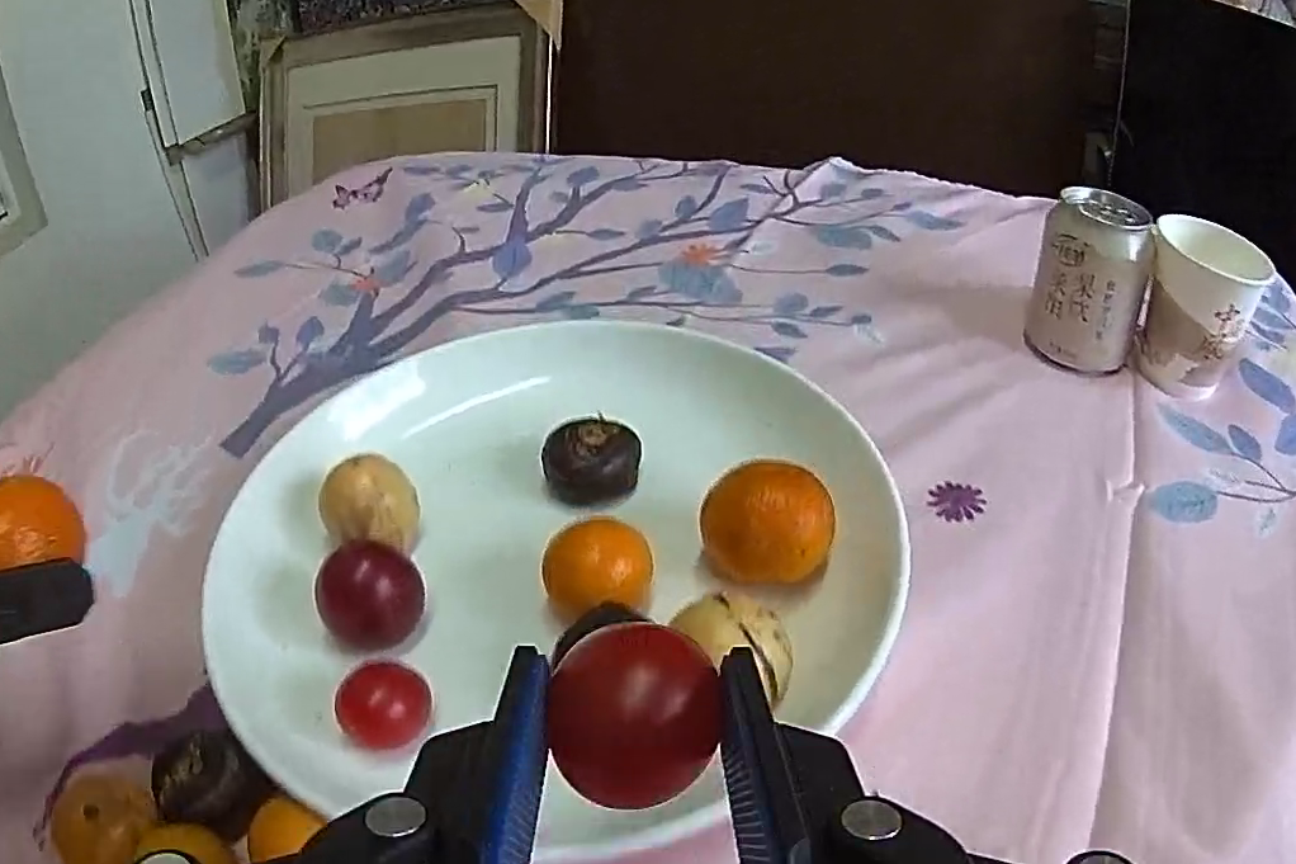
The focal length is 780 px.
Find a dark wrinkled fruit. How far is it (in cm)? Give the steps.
Position in the image: (592, 453)
Endpoints: (542, 461), (639, 461)
Size in the image = 639 - 542 = 97 px
Actual size: about 3.9 cm
Depth = focal length * actual size / size in the image = 780 * 3.9 / 97 = 31.4 cm
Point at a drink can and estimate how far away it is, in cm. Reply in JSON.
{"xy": [1092, 275], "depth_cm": 34.2}
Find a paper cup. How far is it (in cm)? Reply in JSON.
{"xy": [1212, 275], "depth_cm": 29.8}
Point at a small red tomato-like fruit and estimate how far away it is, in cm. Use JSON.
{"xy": [634, 699], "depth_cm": 11.4}
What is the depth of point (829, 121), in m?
1.058
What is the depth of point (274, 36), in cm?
130.8
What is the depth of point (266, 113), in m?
1.305
